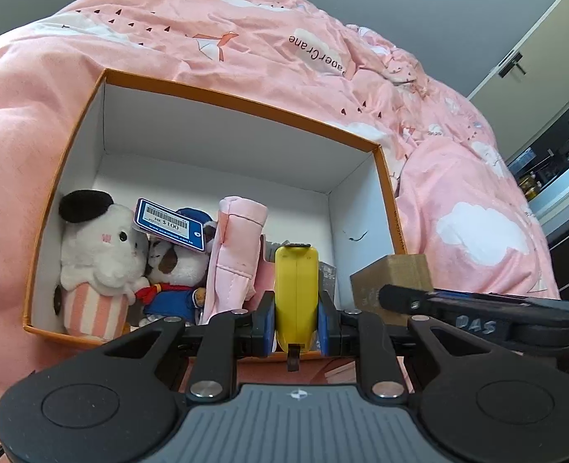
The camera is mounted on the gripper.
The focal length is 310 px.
**Question:** Estimate the camera's range to the blue price tag at (170, 225).
**Answer:** 22.4 centimeters.

**Question:** Assess if the yellow tape measure at (296, 292) is at a larger distance from the camera than the orange box at (230, 101). Return a boolean.
**Answer:** False

**Question:** is the camera less than 40 centimeters away from the pink fabric pouch at (236, 255)
Return a boolean.
**Answer:** True

**Question:** What is the true 3D distance from the orange box at (230, 101) to the pink fabric pouch at (236, 255)?
**Answer:** 14.1 centimeters.

**Question:** Need the closer of the black beret at (85, 207) and the pink bedspread at (255, 31) to the camera.
**Answer:** The black beret.

**Question:** Can you tell how far the spot at (346, 88) is from the camera?
**Answer:** 61.4 centimeters.

